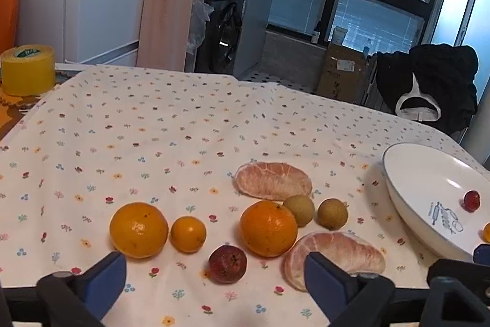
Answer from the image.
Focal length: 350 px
Suppose the yellow tape roll were placed in the dark red fruit @ (228, 263)'s spot. Would it appear larger in the camera image than it does now? Yes
Pulled directly away from the camera, would the yellow tape roll lead the way ahead of the dark red fruit @ (228, 263)? Yes
Sweeping your eyes across from the left edge, would the yellow tape roll be seen after or before the midpoint? Before
Seen from the camera, is the motion right or left when the hand shifts sideways from where the yellow tape roll is to where the dark red fruit @ (228, 263) is? Right
Going from the bottom of the image toward the top, which do you get to later: the dark red fruit @ (228, 263) or the yellow tape roll? The yellow tape roll
Someone mistakenly called the bigger of these two the smaller one. Which did they call smaller, the dark red fruit @ (228, 263) or the yellow tape roll? The yellow tape roll
